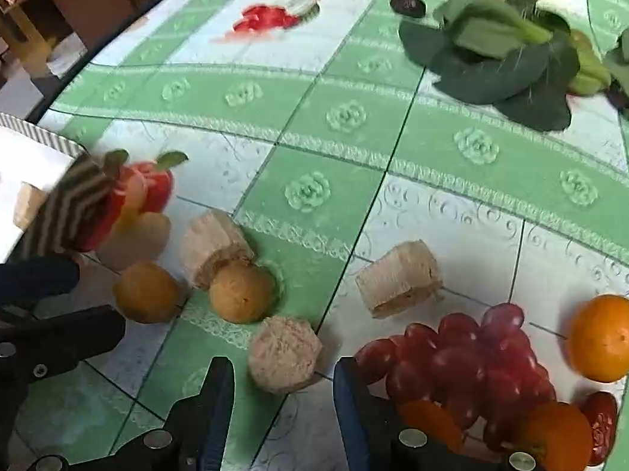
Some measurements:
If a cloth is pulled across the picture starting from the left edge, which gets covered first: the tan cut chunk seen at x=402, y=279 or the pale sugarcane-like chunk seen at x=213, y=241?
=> The pale sugarcane-like chunk.
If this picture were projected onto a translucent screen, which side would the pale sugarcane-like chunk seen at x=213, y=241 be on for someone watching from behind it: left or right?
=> Right.
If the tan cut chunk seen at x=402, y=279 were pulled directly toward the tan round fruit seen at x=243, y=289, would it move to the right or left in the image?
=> Left.
